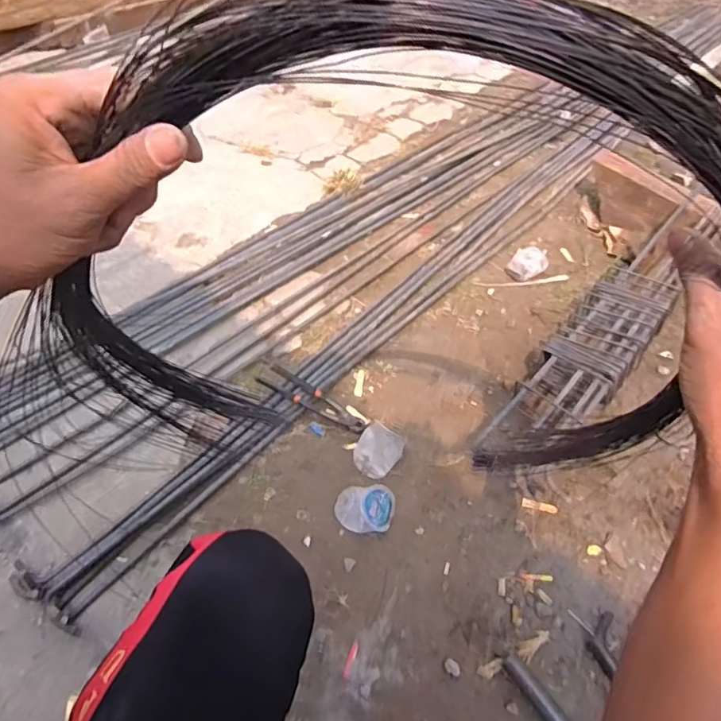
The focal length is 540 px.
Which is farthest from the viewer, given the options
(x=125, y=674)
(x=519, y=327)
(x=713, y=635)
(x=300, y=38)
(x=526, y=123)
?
(x=300, y=38)

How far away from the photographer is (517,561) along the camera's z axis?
86.6 centimetres

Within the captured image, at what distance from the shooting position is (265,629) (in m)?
0.428

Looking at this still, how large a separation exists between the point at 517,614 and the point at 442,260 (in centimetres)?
80.8

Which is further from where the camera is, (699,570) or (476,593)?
(476,593)

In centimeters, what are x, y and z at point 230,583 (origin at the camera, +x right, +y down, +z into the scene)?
(-10.5, 18.1, 43.0)

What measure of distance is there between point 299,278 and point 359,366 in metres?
0.280

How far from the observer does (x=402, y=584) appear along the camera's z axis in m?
0.828

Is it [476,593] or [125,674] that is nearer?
[125,674]

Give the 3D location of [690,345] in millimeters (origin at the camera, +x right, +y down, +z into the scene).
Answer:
(191, -9, 309)

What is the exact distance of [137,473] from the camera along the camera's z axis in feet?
2.995

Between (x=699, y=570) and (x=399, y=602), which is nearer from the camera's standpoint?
(x=699, y=570)

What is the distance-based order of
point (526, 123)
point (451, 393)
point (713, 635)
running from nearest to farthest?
point (713, 635)
point (451, 393)
point (526, 123)

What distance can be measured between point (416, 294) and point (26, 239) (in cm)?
102.9

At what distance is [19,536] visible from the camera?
82.2 cm

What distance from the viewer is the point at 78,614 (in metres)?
0.774

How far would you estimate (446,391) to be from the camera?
1.091m

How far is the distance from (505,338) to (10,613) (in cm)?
100.6

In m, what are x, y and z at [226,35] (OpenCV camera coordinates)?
(-0.506, -1.233, 2.077)

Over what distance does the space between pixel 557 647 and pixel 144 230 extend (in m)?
1.232

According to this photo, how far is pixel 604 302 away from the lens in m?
1.090

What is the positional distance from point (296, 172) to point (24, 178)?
1.387m

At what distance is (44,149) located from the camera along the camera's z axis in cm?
24.3
